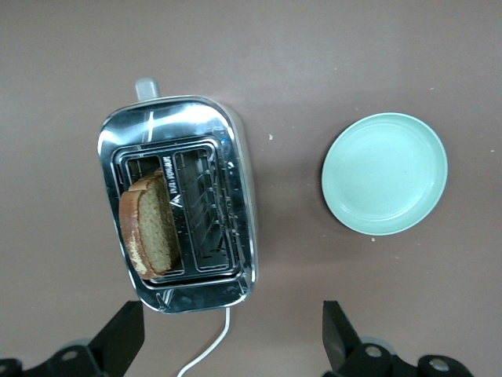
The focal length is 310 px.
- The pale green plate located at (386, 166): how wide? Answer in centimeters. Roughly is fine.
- About 20 centimeters.
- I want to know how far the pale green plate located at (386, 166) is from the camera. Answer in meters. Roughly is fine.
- About 0.50 meters.
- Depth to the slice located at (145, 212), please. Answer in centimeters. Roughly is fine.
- About 31 centimeters.
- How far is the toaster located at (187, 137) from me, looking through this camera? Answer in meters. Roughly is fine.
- About 0.31 meters.
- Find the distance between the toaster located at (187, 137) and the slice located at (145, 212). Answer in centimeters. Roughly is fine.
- About 9 centimeters.
